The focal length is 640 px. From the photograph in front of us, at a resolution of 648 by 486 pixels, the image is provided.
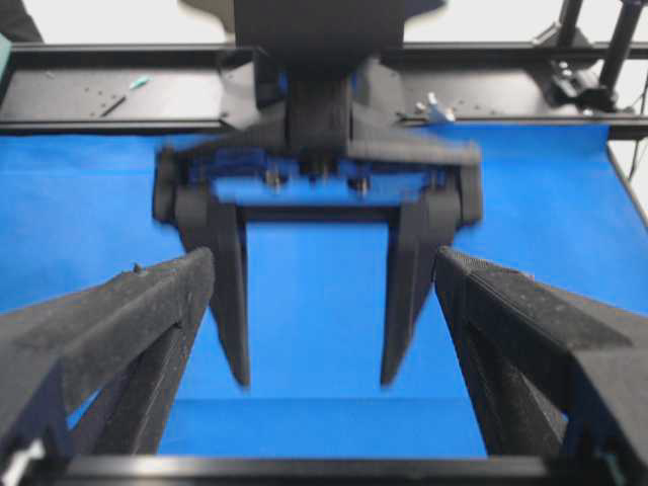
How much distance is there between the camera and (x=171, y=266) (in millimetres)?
143

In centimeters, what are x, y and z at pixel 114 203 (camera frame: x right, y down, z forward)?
(-18.5, -3.4, 60.4)

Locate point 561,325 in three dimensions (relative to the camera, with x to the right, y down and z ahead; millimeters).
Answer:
(40, 14, 103)

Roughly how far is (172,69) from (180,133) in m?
0.150

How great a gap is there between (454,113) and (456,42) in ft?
0.480

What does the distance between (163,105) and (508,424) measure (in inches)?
25.90

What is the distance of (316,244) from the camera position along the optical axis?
0.569 m

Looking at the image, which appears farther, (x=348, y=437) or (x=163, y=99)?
(x=163, y=99)

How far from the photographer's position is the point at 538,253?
0.562 m

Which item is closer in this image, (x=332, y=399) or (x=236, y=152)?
(x=236, y=152)

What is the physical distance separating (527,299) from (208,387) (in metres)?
0.382

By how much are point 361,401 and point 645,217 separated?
33.3cm

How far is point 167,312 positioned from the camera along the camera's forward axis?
132mm

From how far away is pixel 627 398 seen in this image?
8.5 centimetres

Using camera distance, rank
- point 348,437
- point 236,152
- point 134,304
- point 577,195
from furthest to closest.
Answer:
point 577,195 > point 348,437 > point 236,152 > point 134,304

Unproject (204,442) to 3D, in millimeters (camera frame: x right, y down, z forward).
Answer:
(-74, 139, 439)

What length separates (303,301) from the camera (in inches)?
20.66

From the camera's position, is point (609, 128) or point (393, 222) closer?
point (393, 222)

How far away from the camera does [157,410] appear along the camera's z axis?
5.16 inches

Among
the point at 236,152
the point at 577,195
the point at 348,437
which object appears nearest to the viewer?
the point at 236,152

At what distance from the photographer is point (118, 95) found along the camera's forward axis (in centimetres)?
73.6

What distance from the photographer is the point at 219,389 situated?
46.7cm

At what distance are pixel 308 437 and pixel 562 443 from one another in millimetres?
363
